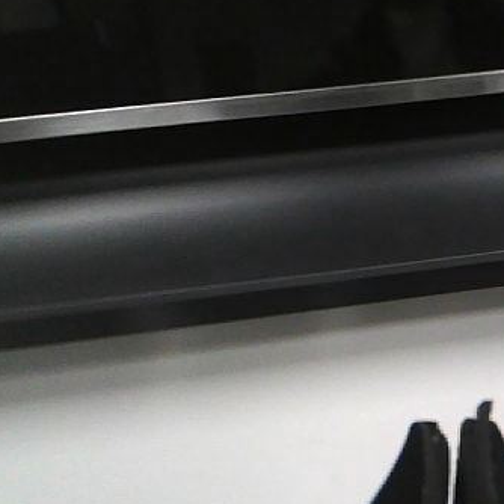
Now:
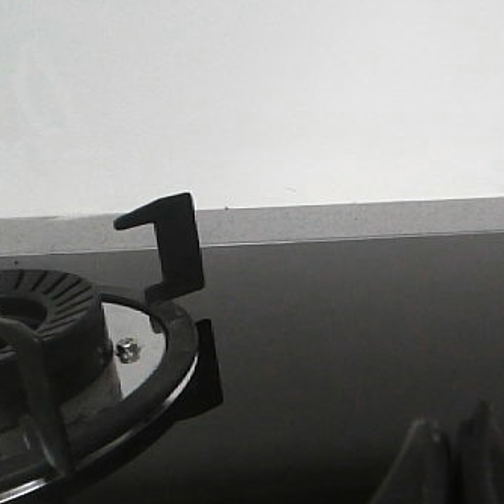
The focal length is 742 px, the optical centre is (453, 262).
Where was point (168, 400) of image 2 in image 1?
out of view
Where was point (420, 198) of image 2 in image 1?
out of view
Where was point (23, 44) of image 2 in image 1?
out of view
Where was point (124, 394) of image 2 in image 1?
out of view
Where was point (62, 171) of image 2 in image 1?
out of view
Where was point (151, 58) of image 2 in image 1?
out of view
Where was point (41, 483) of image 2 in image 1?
out of view
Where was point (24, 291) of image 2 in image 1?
out of view
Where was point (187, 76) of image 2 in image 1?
out of view
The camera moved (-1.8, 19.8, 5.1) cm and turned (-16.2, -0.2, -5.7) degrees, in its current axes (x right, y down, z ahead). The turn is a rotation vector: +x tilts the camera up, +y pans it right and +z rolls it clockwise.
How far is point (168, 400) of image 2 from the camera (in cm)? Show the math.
In image 1: out of view, so can't triangulate
Depth: about 30.2 cm
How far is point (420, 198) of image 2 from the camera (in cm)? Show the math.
In image 1: out of view, so can't triangulate
Depth: about 55.3 cm
